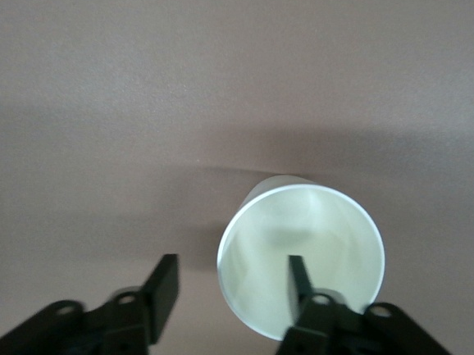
In gripper-forward terms, how far away is the white cup from the tips? Tell me briefly. -> Still 63mm.
How far to the side of the end effector does the white cup lie? Tell me briefly. -> Close to 38mm right.
